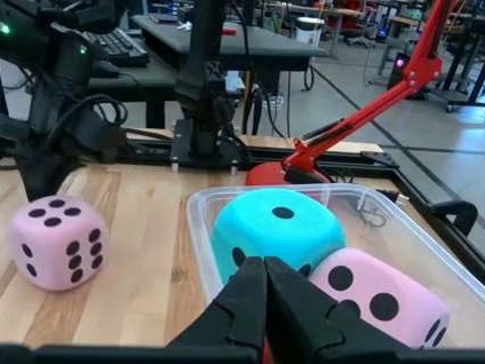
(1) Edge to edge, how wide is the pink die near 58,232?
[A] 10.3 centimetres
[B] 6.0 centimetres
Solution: [A]
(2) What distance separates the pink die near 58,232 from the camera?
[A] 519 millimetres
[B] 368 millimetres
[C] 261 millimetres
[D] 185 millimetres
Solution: [B]
